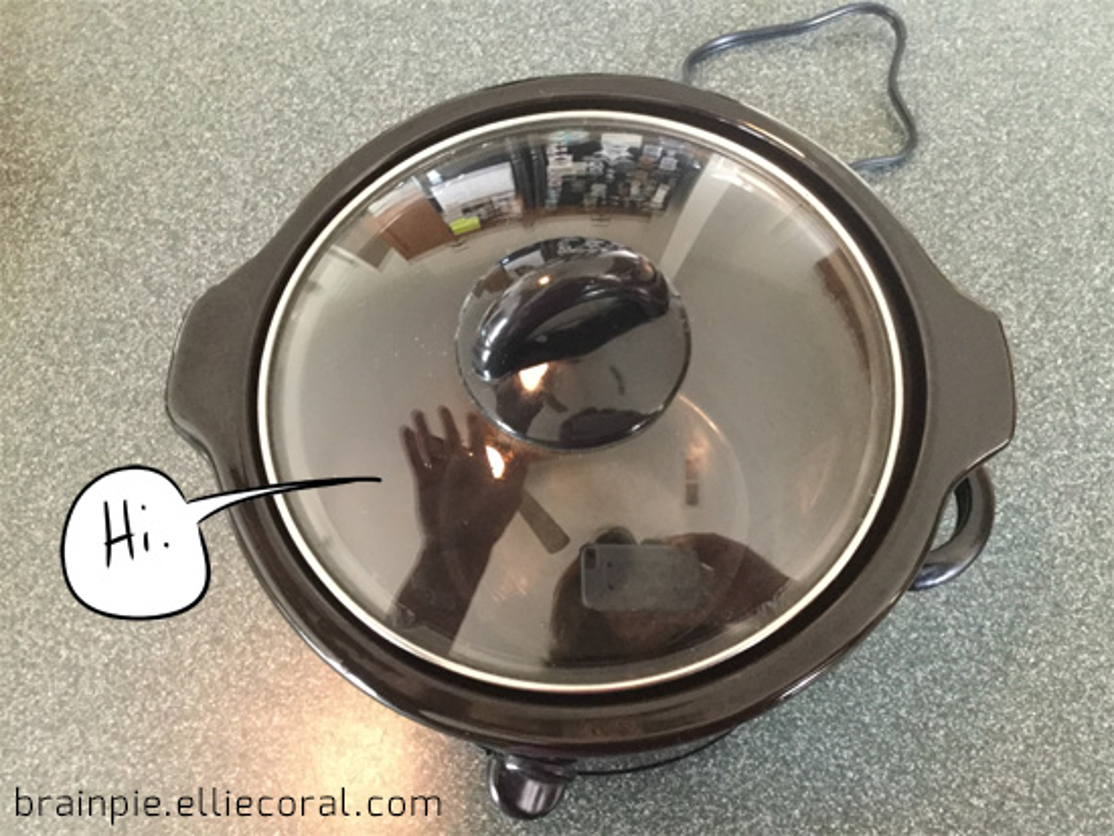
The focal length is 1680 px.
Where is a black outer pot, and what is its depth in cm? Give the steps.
Pixel: (740, 683)
Endpoints: (217, 470), (1007, 440)
Apparent size = sqrt((1007 - 217)^2 + (470 - 440)^2) = 791 px
Real size ≈ 28.6 cm
Depth = focal length * real size / apparent size = 1680 * 28.6 / 791 = 60.7 cm
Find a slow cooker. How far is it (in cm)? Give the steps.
Pixel: (594, 422)
Endpoints: (175, 422), (1013, 415)
Apparent size = sqrt((1013 - 175)^2 + (422 - 415)^2) = 838 px
Real size ≈ 31.0 cm
Depth = focal length * real size / apparent size = 1680 * 31.0 / 838 = 62.1 cm
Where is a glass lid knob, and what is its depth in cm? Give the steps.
Pixel: (574, 343)
Endpoints: (456, 351), (687, 337)
Apparent size = sqrt((687 - 456)^2 + (351 - 337)^2) = 231 px
Real size ≈ 8.3 cm
Depth = focal length * real size / apparent size = 1680 * 8.3 / 231 = 60.4 cm
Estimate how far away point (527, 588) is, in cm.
61.4
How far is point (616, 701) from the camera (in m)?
0.584
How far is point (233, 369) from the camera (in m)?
0.625
